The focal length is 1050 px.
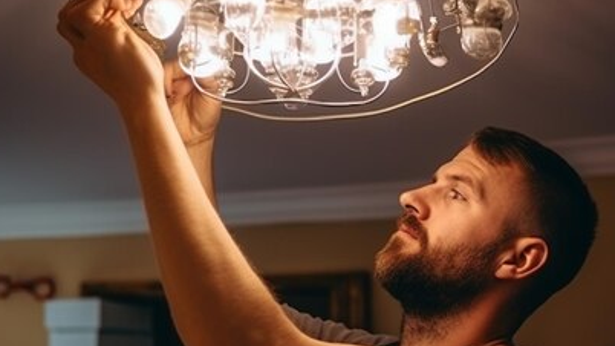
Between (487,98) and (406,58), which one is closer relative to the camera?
(406,58)

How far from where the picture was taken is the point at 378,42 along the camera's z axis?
51.1 inches

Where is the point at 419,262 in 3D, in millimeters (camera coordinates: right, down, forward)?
(134, 107, 1248)

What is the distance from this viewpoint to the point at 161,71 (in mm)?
1017

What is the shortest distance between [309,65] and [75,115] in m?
1.88

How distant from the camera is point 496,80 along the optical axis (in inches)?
106

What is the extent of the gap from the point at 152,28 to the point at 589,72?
1.73 m

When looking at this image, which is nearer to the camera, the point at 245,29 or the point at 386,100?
the point at 245,29

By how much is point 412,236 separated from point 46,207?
3.68m

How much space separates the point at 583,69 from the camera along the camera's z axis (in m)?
2.60

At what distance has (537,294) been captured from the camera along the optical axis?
4.26 ft

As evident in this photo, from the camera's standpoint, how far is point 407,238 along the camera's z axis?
1.27m

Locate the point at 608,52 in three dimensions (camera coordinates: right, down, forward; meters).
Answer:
(0.71, -0.28, 2.46)

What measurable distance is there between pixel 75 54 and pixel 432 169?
298 centimetres

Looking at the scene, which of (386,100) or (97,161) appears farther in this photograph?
(97,161)

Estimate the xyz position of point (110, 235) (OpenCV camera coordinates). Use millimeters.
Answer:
(-877, 277, 4706)

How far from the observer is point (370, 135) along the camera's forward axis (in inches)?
131

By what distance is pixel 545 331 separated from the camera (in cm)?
372

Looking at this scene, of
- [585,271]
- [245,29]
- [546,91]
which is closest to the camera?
[245,29]

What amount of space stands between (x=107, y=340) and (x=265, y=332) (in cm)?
360

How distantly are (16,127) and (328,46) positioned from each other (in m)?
2.15

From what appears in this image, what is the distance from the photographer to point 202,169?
138cm

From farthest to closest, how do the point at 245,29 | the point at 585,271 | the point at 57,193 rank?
the point at 57,193, the point at 585,271, the point at 245,29
